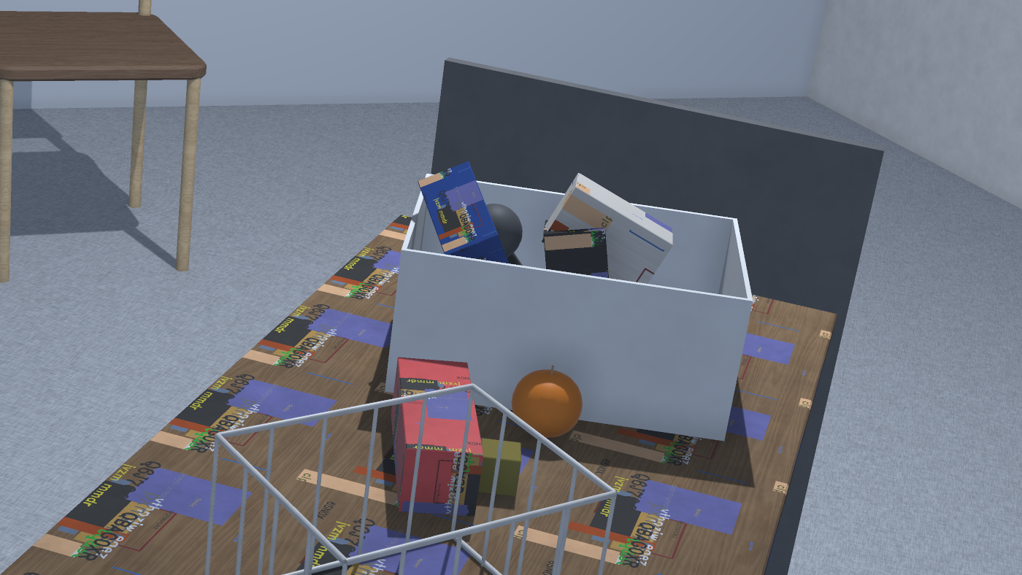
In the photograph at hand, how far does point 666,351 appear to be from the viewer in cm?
183.9

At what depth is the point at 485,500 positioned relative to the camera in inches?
66.37

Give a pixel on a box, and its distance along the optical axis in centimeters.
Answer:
(622, 225), 189.4 centimeters

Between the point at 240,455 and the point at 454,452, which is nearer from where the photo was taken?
the point at 240,455

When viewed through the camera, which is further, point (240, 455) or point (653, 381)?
point (653, 381)

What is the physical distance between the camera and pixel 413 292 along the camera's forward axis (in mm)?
1830

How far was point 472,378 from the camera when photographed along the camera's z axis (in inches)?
73.43

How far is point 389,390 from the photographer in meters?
1.877

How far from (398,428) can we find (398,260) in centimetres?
55.5

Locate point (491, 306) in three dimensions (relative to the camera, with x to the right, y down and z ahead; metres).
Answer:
(-0.021, 0.021, 1.832)

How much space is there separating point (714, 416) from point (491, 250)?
30.6 cm

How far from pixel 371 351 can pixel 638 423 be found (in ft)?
1.069

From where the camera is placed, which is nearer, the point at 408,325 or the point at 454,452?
the point at 454,452

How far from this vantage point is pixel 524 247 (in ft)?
6.810

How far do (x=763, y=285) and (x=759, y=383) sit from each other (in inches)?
17.74

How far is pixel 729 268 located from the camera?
2009mm

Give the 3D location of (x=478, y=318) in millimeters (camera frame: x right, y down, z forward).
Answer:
(-35, 34, 1838)

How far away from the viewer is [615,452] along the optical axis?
181.6cm
